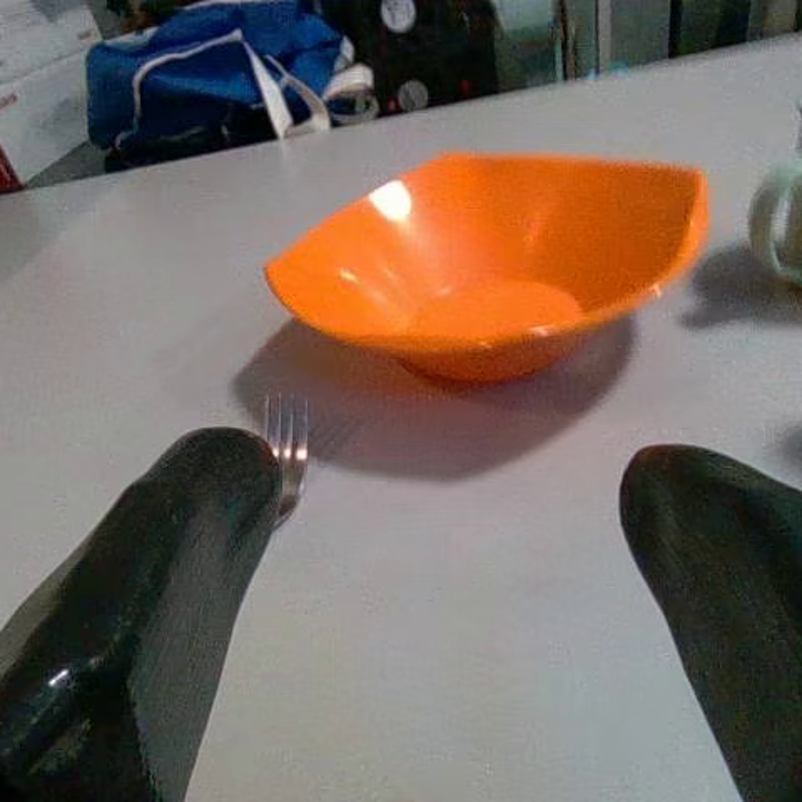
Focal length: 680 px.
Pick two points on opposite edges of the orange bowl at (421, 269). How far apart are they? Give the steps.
Physical size ~ 18.4 cm
Opposite edges: (264, 269), (690, 269)
Size in the image = 690 - 264 = 426 px
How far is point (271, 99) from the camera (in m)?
0.778
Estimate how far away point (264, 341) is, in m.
0.391
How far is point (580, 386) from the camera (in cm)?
30.8
